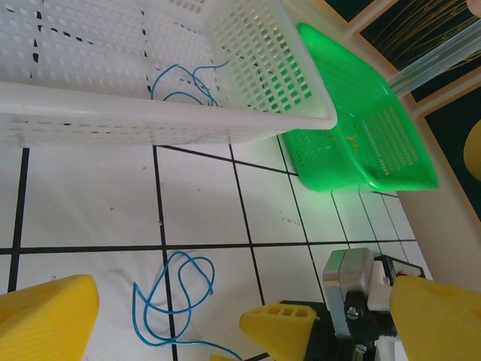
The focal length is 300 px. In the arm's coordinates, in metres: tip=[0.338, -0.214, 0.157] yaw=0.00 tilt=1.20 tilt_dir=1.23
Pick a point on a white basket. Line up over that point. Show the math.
White basket: pixel (83, 62)
Going straight down, the gripper lands at: (88, 338)
Offset right in the picture ≈ -0.071 m
Offset up in the picture ≈ 0.216 m
Picture right, in the arm's axes = (cos(yaw), sin(yaw)) = (cos(0.00), sin(0.00)) = (1.000, 0.000)
Picture up, in the arm's axes = (-sin(yaw), cos(yaw)) = (0.000, 1.000)
Move = offset right × picture right + offset up × picture up = -0.071 × (1.000, 0.000) + 0.216 × (0.000, 1.000) = (-0.071, 0.216) m
Target = tip + move = (0.338, -0.214) + (-0.071, 0.216) = (0.267, 0.002) m
Distance to move = √((-0.071)² + 0.216²) = 0.227 m
Lined up already (within 0.02 m)? 0.227 ≥ 0.02, so no
